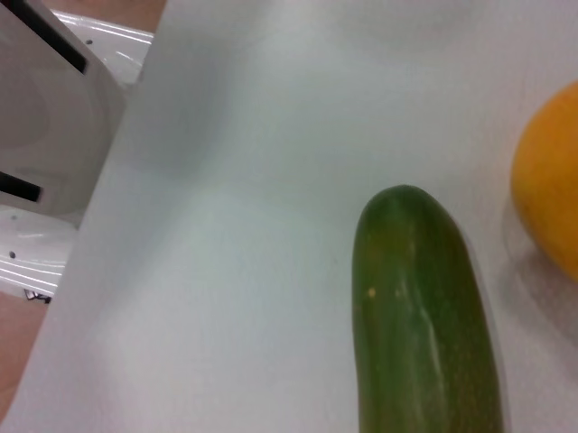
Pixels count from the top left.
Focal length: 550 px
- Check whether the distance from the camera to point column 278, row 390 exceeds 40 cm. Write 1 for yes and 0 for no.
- 0
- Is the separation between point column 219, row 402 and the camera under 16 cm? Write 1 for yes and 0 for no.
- 0
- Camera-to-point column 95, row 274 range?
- 23.3 cm
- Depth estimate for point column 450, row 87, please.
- 22.7 cm
